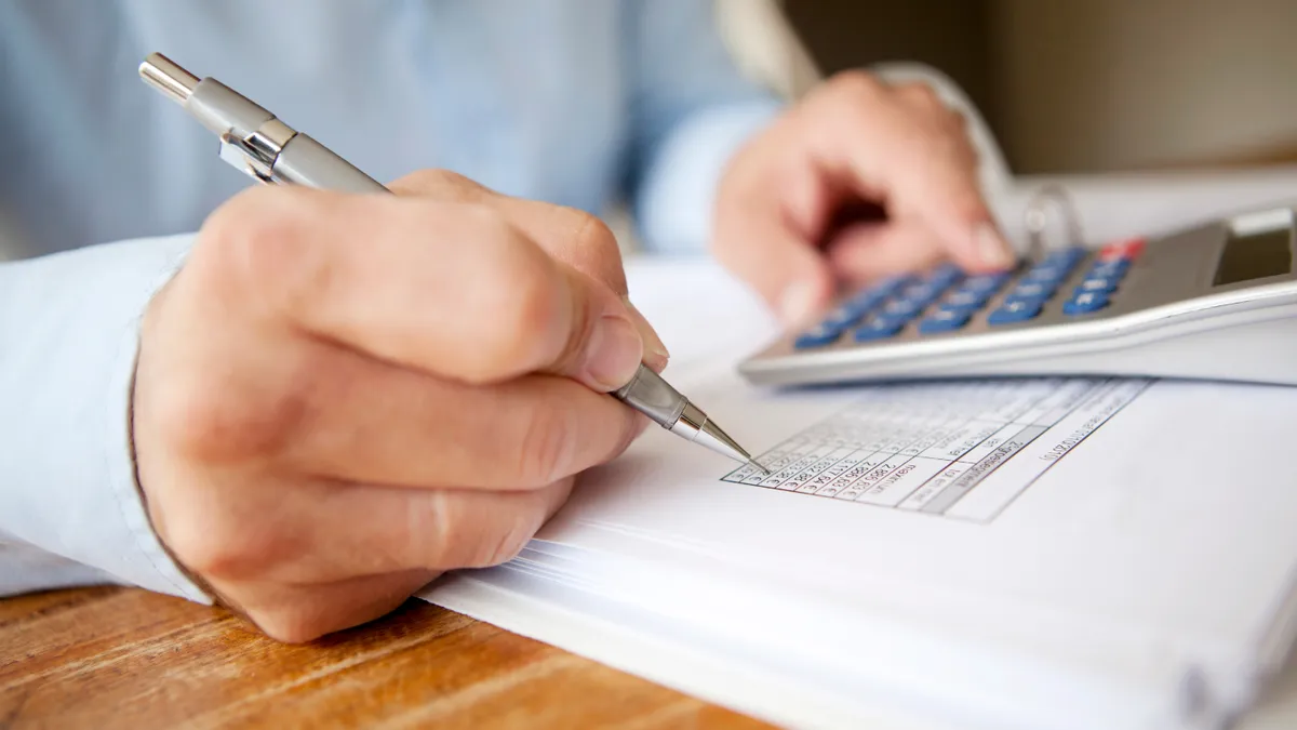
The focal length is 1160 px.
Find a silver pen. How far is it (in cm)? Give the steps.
Position in the image: (332, 173)
Edges: (145, 58), (763, 469)
Span in pixels = √((763 − 145)² + (469 − 58)²) = 742 px
True span ≈ 13.3 cm
Distance = focal length × true span ÷ span in pixels = 1160 × 13.3 ÷ 742 = 20.8 cm
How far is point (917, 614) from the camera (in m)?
0.168
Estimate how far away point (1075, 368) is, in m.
0.256
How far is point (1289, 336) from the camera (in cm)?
22.8
